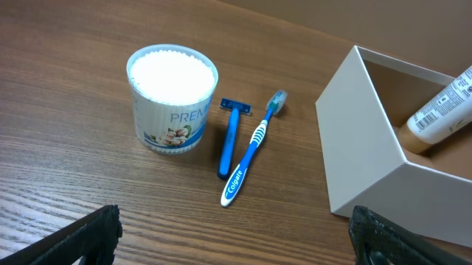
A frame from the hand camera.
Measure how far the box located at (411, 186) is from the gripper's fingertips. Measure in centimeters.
17.4 cm

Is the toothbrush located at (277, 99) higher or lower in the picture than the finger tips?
higher

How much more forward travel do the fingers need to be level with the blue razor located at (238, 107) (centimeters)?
22.3 cm

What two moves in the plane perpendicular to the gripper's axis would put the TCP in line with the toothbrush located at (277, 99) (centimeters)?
5.4 cm right / 2.9 cm down

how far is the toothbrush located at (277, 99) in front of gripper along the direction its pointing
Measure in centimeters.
23.7 cm

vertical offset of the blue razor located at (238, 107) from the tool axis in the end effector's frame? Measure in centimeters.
3.5 cm down

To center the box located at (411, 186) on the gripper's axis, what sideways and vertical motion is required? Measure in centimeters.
14.4 cm right / 5.2 cm down

